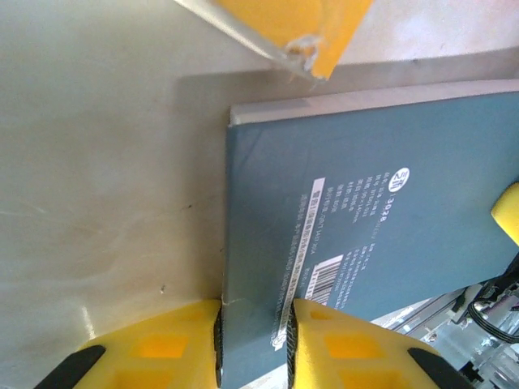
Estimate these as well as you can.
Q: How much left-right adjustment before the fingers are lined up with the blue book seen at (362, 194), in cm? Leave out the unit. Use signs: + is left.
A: -2.6
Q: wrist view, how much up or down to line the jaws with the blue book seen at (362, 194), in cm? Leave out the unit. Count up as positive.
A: 3.8
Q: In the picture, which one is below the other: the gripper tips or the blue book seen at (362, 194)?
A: the gripper tips
